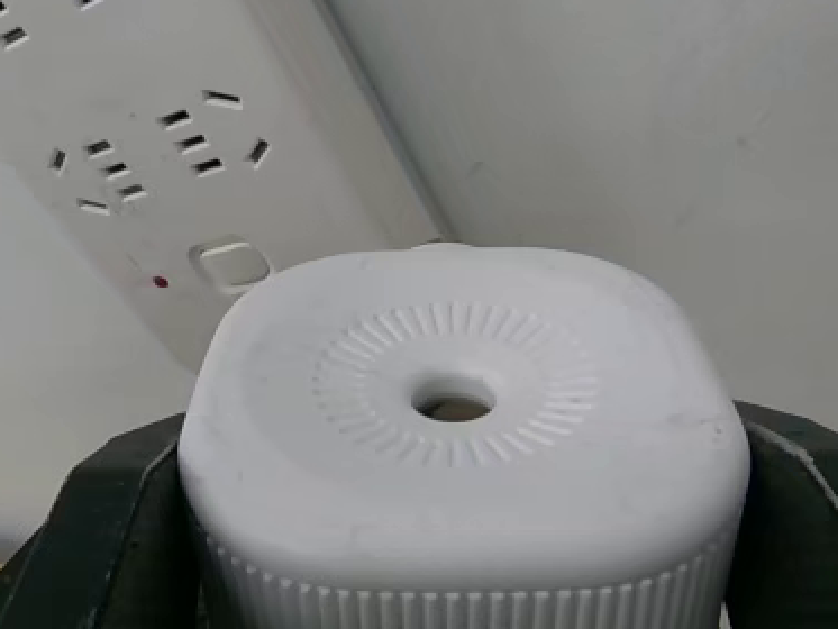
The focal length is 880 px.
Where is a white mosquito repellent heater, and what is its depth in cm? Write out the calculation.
Position in the image: (468, 459)
Edges: (201, 535), (733, 535)
Size in the image = 733 - 201 = 532 px
Real size ≈ 4.6 cm
Depth = focal length * real size / size in the image = 880 * 4.6 / 532 = 7.6 cm
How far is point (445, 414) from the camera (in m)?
0.097
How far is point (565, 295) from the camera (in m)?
0.104
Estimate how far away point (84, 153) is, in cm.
18.1
